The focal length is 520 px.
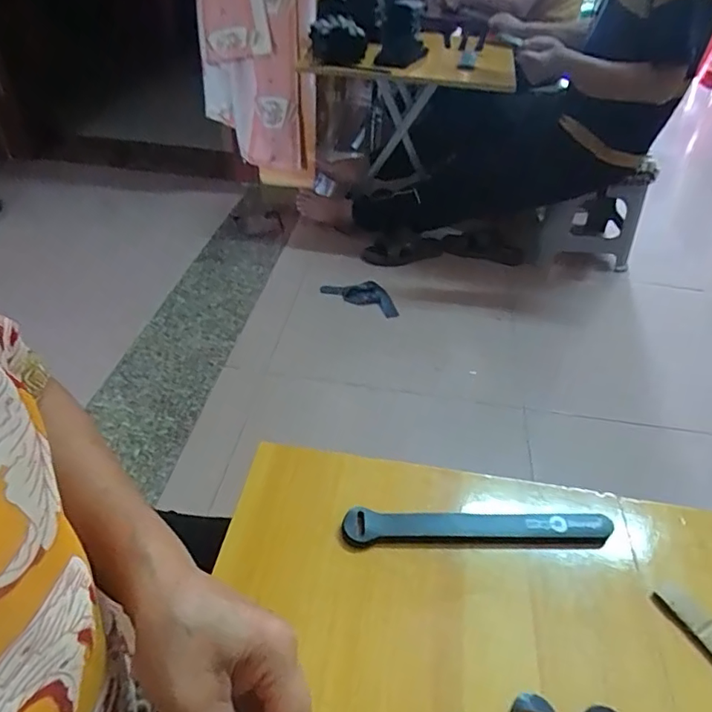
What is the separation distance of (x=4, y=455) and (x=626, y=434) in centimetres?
123.7

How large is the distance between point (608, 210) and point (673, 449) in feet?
3.840

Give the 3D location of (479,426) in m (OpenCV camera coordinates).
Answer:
(0.302, 0.172, 1.268)

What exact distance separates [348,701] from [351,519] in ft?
0.376

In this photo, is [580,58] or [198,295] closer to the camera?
[580,58]

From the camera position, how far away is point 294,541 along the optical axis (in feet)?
1.272

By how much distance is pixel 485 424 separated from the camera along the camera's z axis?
49.72 inches

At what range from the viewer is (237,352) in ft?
4.863

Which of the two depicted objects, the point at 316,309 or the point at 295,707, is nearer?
the point at 295,707

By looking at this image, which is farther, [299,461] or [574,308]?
[574,308]

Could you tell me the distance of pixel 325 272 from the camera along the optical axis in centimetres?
156.9

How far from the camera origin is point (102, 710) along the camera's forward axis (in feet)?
0.846

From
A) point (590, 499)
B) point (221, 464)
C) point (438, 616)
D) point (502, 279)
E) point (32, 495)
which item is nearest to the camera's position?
point (32, 495)

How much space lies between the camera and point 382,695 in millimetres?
304

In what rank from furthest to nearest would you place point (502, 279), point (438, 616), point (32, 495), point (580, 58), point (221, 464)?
point (502, 279) > point (221, 464) > point (580, 58) > point (438, 616) > point (32, 495)

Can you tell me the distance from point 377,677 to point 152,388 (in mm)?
1013

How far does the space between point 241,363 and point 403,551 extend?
1163 mm

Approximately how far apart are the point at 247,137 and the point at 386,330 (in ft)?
3.117

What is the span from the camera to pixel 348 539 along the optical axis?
1.233ft

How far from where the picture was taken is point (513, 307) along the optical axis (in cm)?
161.8

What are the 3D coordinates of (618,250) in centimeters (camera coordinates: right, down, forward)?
(88.1, -35.3, 173.4)

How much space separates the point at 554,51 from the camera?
121.8 centimetres

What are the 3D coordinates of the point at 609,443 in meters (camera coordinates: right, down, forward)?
(0.582, 0.200, 1.185)
